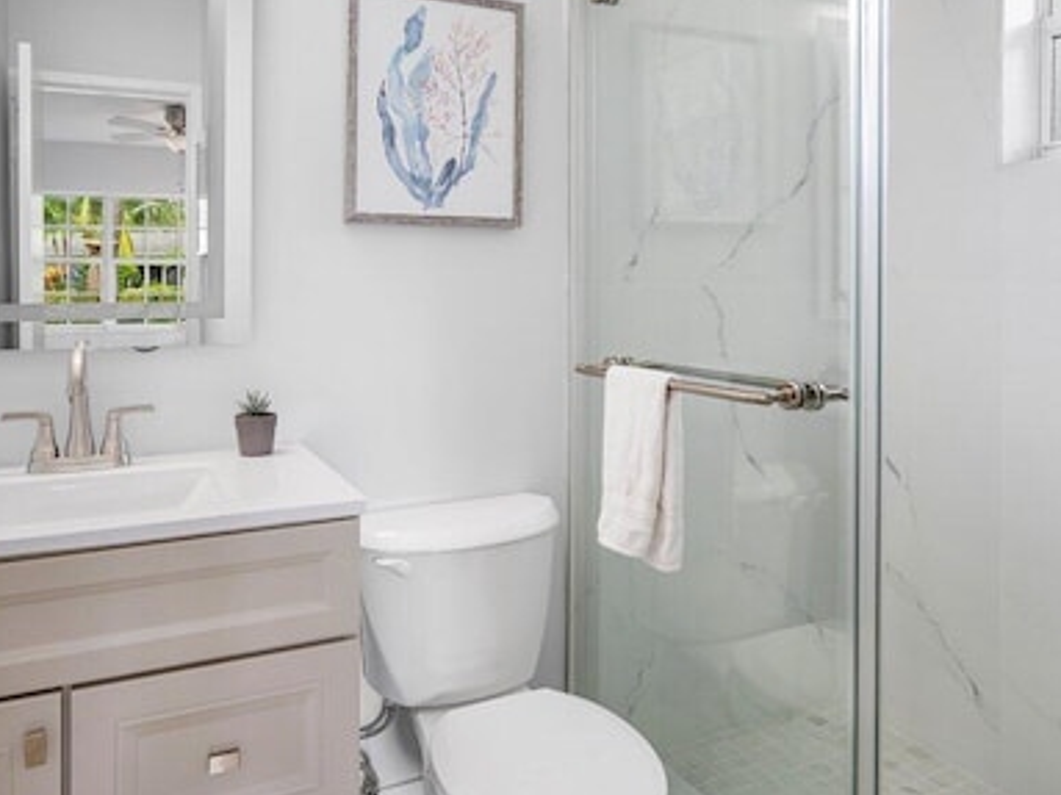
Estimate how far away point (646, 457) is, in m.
1.666
